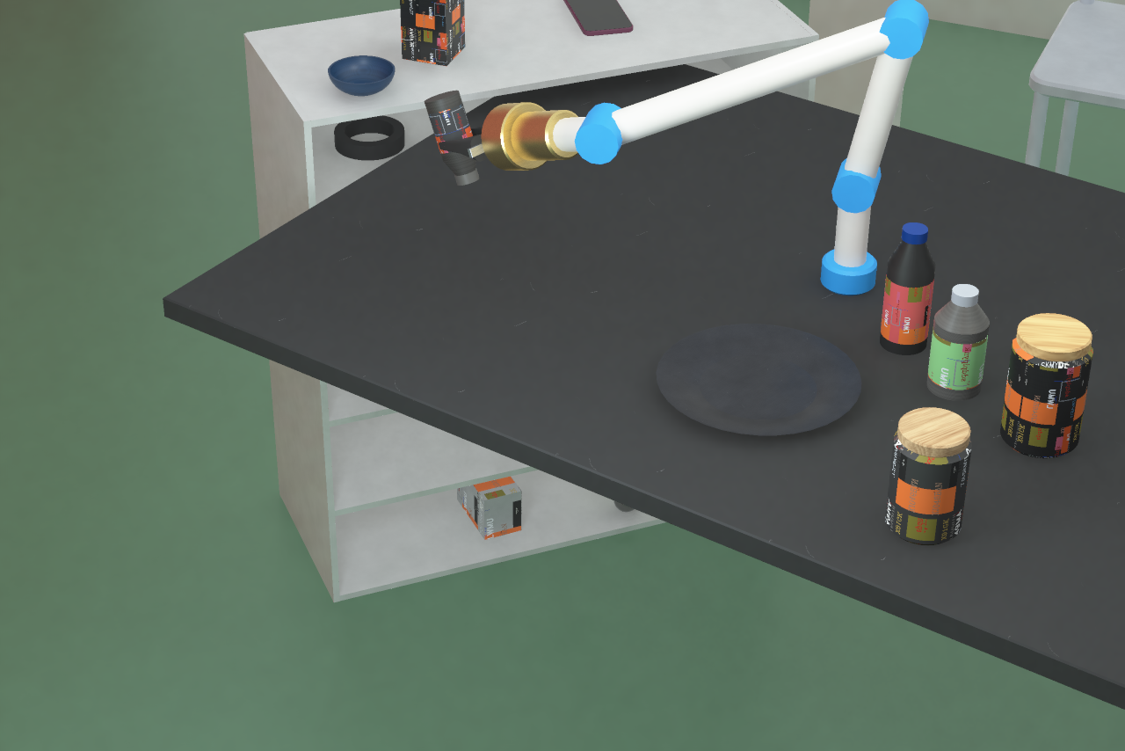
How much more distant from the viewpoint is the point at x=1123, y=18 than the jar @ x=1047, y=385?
192 cm
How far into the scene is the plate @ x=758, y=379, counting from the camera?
259 cm
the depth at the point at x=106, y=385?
405 cm
